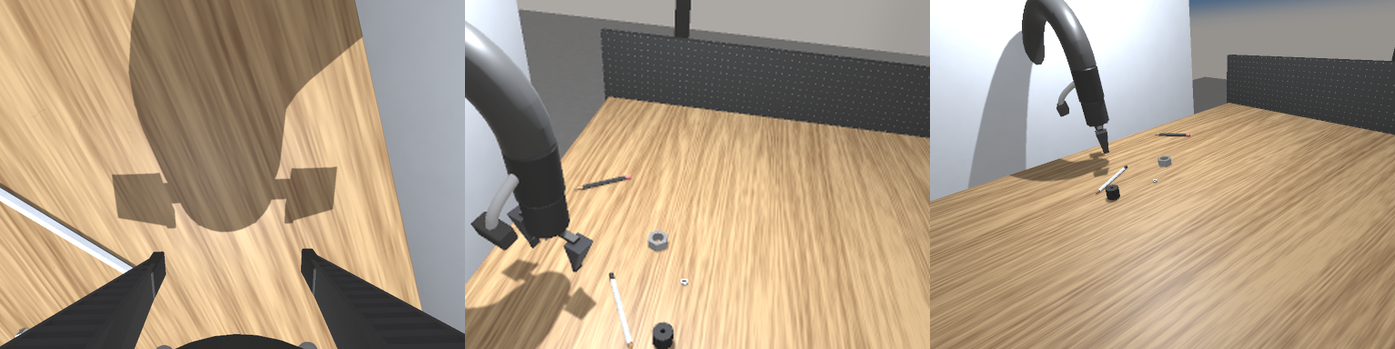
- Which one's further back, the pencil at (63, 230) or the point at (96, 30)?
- The pencil at (63, 230).
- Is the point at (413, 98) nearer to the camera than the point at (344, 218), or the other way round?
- The point at (344, 218).
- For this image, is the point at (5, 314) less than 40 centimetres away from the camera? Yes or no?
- Yes.
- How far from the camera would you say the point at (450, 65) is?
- Roughly 31.7 centimetres.
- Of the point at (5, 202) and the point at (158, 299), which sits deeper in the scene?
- The point at (158, 299).
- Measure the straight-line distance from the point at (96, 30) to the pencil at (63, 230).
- Roughly 13.7 centimetres.
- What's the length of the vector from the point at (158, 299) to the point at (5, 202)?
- Roughly 13.1 centimetres.
